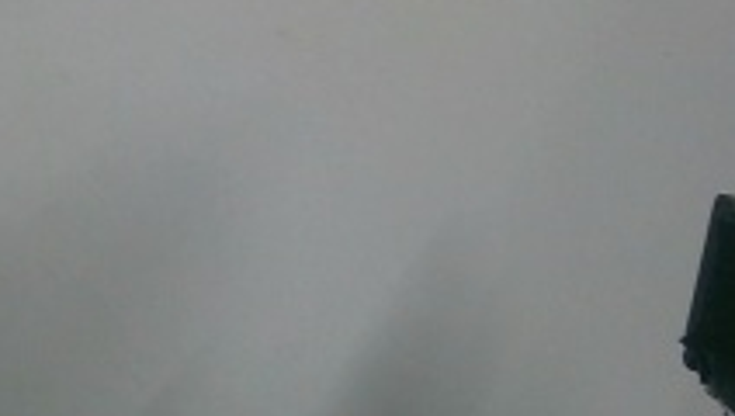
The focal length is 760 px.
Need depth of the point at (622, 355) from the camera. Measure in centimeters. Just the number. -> 17.4
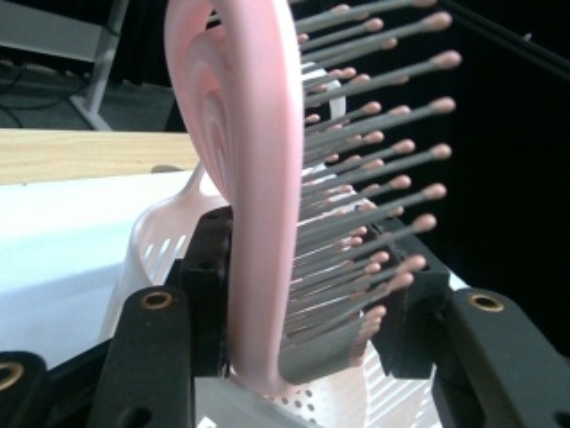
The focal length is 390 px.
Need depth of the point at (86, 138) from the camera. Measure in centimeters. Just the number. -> 35.3
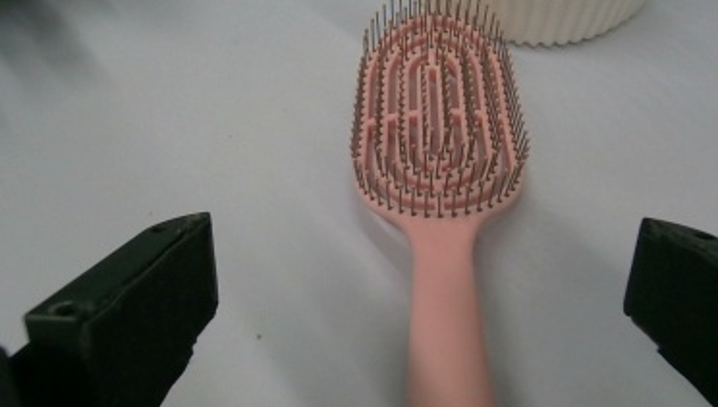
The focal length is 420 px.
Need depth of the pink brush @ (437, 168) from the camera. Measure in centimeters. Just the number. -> 16.4
